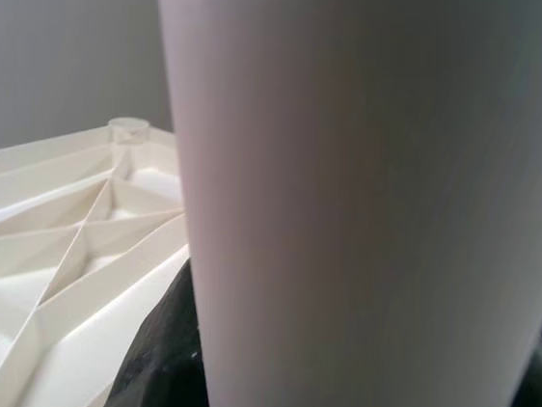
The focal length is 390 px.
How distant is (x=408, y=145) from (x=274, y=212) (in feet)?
0.061

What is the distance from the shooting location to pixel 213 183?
2.19 inches

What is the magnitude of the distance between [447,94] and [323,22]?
0.016 meters

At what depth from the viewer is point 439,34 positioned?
0.132 feet

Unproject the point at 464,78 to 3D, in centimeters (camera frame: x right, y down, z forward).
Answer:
(2.1, -1.4, 4.2)

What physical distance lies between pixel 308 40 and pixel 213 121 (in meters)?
0.017

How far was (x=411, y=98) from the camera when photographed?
1.68 inches

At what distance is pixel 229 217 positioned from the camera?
0.182 feet

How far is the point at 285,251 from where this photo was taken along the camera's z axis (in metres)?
0.052

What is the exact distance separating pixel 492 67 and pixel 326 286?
0.108ft

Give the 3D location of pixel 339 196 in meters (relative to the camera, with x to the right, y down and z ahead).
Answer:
(0.009, -0.001, 0.048)

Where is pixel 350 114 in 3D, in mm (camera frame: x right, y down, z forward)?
(9, -10, 44)

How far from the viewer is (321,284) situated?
53 mm

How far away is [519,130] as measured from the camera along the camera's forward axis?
4.4cm

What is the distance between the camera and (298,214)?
0.164 ft

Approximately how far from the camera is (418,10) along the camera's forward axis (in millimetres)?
39
